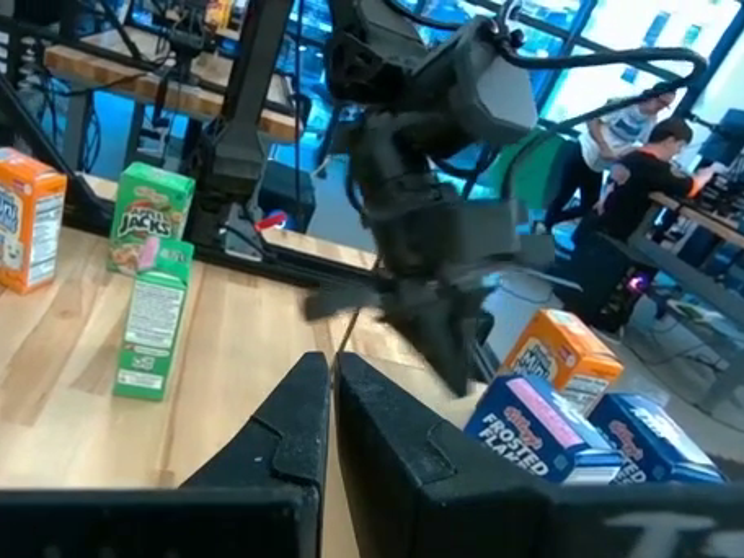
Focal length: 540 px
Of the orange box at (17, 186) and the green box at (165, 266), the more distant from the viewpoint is the orange box.
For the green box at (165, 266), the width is 38 millimeters.
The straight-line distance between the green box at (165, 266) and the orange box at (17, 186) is 188 millimeters.
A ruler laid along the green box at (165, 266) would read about 135 millimeters.
